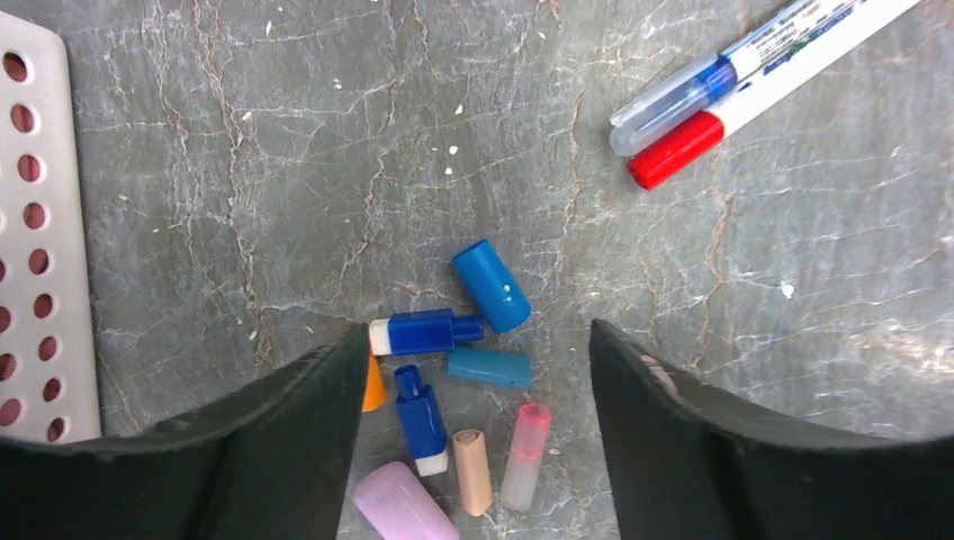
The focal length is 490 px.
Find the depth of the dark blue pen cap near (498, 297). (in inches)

Approx. 6.5 in.

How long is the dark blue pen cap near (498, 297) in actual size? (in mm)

Approx. 31 mm.

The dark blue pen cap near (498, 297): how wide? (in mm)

Approx. 15 mm.

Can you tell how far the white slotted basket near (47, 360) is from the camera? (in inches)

Approx. 6.3 in.

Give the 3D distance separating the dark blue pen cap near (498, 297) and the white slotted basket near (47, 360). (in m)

Approx. 0.151 m.

